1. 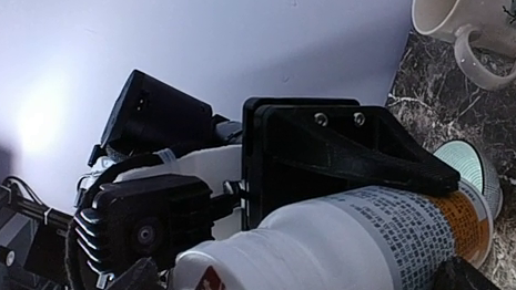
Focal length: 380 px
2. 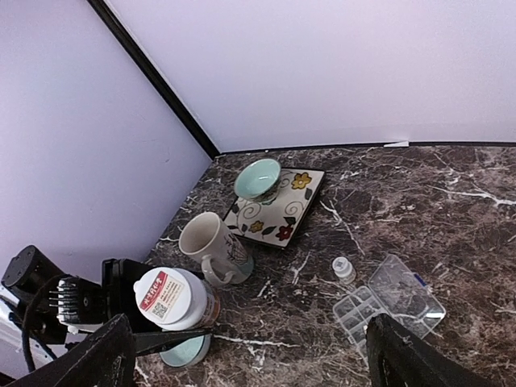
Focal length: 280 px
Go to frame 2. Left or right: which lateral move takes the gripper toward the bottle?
right
